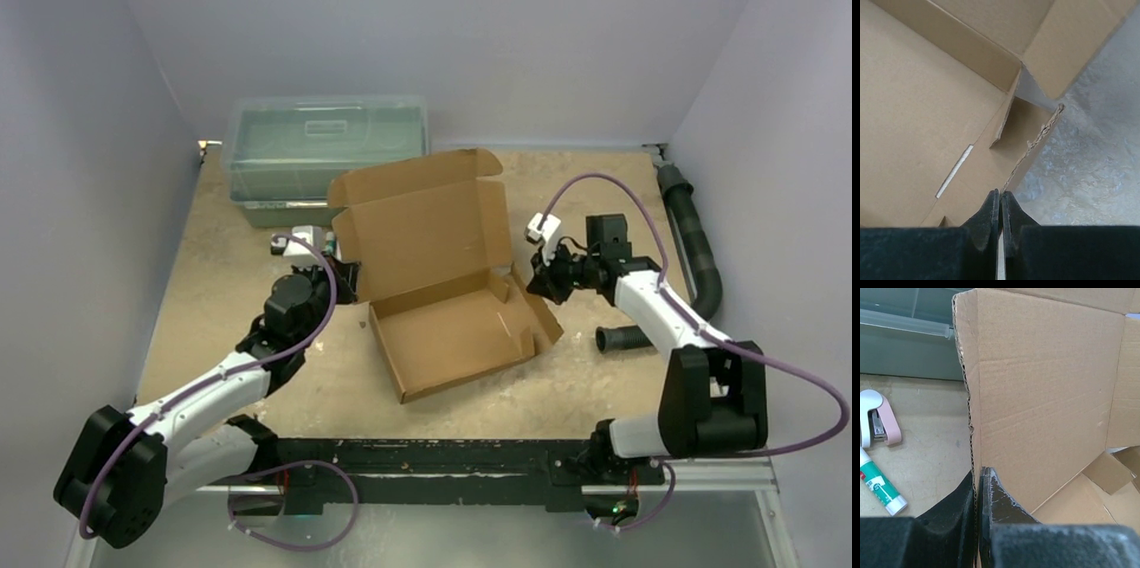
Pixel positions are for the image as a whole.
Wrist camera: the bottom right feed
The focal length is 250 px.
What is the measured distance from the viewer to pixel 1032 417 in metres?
0.20

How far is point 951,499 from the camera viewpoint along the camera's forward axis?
0.325ft

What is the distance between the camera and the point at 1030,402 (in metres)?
0.19

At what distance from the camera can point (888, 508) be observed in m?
0.25

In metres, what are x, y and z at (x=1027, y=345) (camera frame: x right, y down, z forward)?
(0.019, -0.056, 0.173)

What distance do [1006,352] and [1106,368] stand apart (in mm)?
171

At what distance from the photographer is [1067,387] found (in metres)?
0.23

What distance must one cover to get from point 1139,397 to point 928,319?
27.4 centimetres

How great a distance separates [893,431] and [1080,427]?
8.13 inches

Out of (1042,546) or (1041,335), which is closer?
(1042,546)

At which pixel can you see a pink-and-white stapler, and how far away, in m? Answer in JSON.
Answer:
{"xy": [879, 417], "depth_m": 0.285}

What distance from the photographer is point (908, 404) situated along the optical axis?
13.13 inches

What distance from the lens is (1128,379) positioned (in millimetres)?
318

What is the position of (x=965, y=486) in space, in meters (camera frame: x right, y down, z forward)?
(-0.016, 0.026, 0.114)

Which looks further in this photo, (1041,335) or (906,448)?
(906,448)

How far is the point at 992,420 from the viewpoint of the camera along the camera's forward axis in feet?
0.53

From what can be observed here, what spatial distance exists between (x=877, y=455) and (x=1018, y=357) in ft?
0.68
